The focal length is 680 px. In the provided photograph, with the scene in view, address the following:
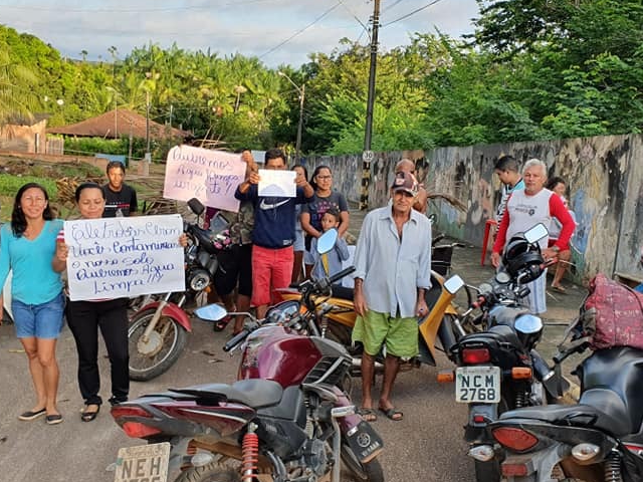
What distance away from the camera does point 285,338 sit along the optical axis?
3534 millimetres

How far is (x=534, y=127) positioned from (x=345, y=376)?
1164cm

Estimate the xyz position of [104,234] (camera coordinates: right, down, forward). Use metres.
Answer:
(-1.60, -0.05, 5.17)

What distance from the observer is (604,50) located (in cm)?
1517

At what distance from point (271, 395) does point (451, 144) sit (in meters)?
16.5

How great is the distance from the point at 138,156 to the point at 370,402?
5406cm

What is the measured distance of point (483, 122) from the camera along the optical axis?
17.2 metres

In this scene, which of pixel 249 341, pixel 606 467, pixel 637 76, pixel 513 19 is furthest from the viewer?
pixel 513 19

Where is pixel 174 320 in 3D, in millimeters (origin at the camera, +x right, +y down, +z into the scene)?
(-1282, 697, 6085)

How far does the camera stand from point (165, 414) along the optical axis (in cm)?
266

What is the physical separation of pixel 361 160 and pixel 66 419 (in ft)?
79.4

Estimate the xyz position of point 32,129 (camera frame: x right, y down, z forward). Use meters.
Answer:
(-23.94, -9.36, 58.16)

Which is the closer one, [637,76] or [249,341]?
[249,341]

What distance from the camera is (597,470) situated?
9.33ft

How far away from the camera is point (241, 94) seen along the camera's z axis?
6636cm

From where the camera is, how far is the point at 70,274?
15.8ft

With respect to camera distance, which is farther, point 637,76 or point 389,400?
point 637,76

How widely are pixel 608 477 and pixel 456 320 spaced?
278 centimetres

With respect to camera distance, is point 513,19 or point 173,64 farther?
point 173,64

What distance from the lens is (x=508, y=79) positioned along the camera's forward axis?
17.9 m

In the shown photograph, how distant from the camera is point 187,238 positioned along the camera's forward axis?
640 centimetres

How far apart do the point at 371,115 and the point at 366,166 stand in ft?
5.68

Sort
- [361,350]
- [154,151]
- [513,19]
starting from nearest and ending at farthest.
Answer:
1. [361,350]
2. [513,19]
3. [154,151]
